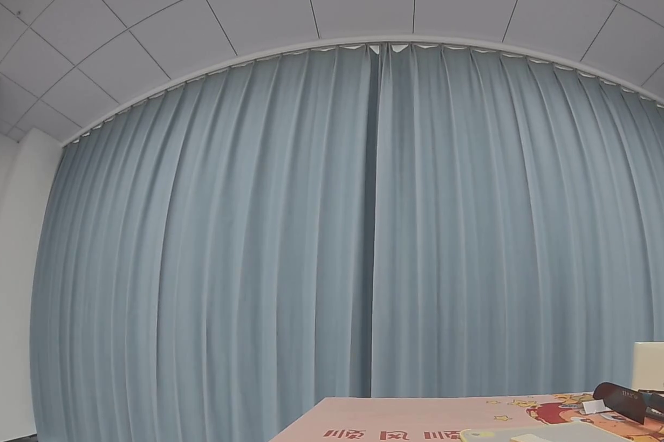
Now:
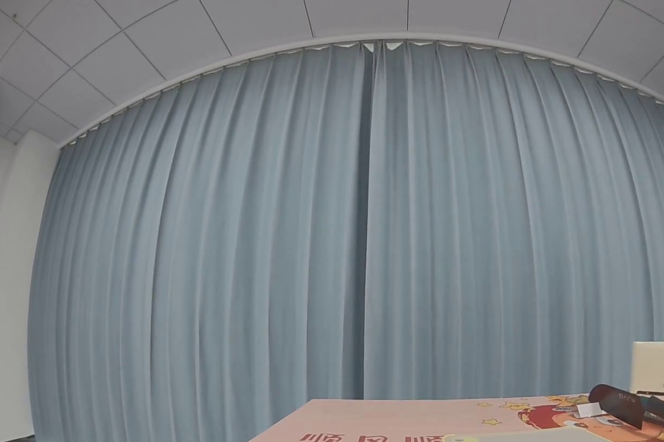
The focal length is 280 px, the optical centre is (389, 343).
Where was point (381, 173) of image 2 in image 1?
[388, 176]
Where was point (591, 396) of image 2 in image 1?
[596, 394]
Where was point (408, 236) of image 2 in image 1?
[414, 238]
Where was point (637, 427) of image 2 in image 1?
[639, 422]
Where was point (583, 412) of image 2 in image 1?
[588, 409]
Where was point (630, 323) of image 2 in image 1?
[631, 324]
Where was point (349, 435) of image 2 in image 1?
[370, 430]
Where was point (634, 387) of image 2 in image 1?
[635, 385]
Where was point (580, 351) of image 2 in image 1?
[581, 351]
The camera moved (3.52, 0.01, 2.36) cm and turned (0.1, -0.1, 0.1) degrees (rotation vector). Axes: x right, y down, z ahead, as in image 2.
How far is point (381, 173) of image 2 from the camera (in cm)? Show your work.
Match in image 1: (388, 176)
Lens distortion: too large to triangulate
Depth by eye: about 123.3 cm
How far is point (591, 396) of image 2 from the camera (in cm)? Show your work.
Match in image 1: (596, 394)
Lens distortion: too large to triangulate
Depth by eye: about 52.0 cm
